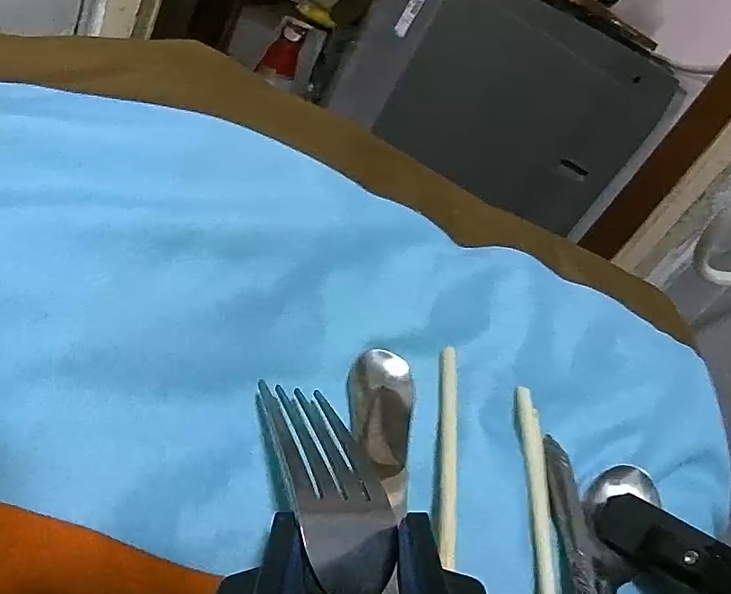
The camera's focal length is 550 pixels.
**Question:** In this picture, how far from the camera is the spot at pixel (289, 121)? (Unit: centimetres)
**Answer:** 24.1 cm

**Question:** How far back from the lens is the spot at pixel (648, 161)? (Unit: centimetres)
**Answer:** 72.6 cm

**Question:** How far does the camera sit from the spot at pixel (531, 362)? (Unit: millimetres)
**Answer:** 201 mm

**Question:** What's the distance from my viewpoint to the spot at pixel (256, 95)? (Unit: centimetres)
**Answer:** 24.9 cm

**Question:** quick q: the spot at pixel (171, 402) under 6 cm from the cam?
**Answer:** no

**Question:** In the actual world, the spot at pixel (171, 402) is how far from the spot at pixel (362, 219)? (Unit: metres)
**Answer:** 0.100 m

